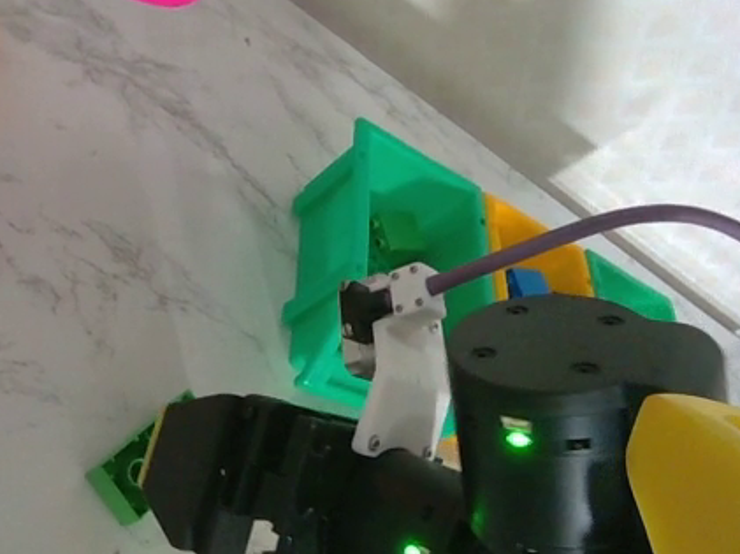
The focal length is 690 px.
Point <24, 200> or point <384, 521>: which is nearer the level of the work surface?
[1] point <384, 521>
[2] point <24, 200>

2

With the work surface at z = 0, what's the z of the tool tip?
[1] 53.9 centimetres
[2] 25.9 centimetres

2

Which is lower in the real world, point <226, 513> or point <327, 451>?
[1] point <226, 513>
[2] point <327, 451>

1

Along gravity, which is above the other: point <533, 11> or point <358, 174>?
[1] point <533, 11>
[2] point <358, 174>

1

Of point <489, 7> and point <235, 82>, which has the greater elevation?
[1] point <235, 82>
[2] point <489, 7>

2

